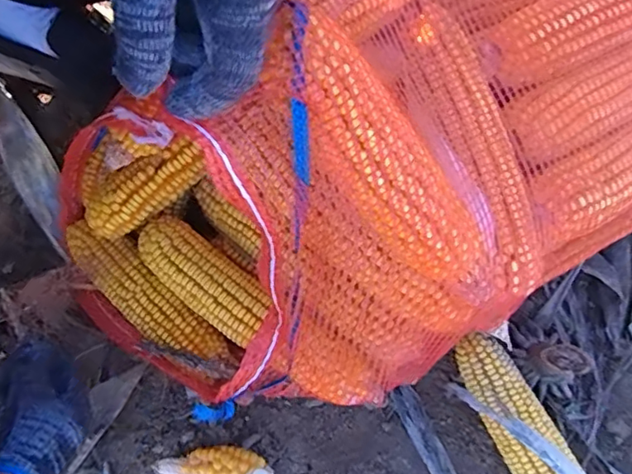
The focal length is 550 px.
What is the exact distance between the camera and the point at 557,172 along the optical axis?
38.7cm

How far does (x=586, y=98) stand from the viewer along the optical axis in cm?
40.4

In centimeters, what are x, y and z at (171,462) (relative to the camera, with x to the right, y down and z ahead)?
(-12.6, 19.5, 46.5)

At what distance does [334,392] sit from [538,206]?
19.1cm

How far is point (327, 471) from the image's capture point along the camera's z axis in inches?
19.35

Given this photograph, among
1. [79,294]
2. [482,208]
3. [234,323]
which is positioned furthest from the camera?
[79,294]

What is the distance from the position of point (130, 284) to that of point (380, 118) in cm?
27.0

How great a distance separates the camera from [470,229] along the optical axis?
0.34 meters

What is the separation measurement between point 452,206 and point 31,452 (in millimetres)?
310

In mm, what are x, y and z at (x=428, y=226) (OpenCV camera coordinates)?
(64, -6, 328)

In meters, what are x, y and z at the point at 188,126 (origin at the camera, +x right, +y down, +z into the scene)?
(-0.064, -0.055, 0.268)

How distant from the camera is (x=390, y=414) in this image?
509 mm

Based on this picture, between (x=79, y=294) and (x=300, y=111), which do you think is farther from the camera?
(x=79, y=294)

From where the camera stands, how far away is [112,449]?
48.2 cm

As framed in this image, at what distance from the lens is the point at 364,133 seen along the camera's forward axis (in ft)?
1.00

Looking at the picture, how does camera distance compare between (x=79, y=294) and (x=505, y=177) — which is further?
(x=79, y=294)

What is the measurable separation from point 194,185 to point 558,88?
284mm

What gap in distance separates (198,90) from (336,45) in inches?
3.30

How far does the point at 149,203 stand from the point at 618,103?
0.36 m

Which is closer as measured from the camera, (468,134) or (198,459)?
(468,134)

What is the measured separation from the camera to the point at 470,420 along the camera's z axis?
52.0cm

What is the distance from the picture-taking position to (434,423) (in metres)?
0.52

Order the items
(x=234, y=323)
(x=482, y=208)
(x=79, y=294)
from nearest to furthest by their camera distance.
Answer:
(x=482, y=208) < (x=234, y=323) < (x=79, y=294)
